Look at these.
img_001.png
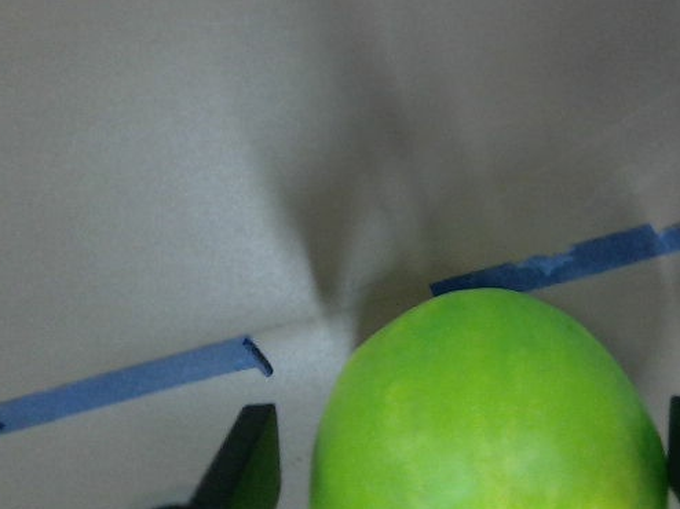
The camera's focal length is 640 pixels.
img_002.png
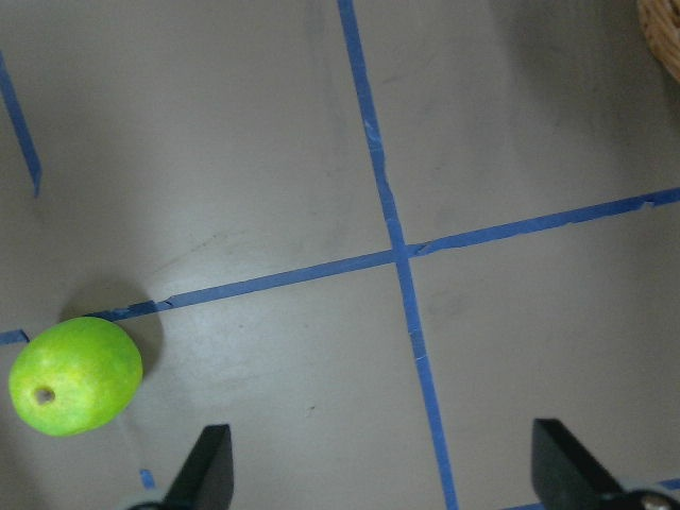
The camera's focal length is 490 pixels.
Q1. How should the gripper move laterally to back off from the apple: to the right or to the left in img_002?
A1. right

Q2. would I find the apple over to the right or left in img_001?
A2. right

